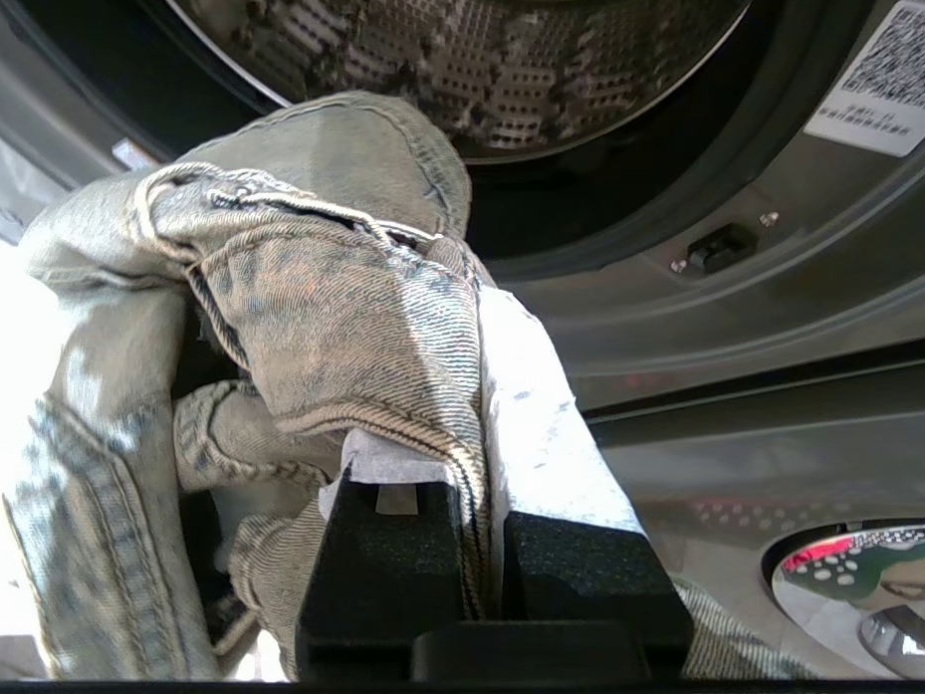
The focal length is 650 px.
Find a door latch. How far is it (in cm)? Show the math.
Position in the image: (716, 248)
Opposite edges: (689, 264), (752, 233)
Size in the image = √((752 - 689)² + (264 - 233)²) = 70 px
True size ≈ 3.7 cm
Depth = focal length · true size / size in the image = 650 · 3.7 / 70 = 34.4 cm
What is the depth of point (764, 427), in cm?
44.4
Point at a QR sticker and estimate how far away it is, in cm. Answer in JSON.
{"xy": [915, 71], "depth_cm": 24.6}
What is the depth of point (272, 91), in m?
0.49
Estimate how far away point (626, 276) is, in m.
0.41
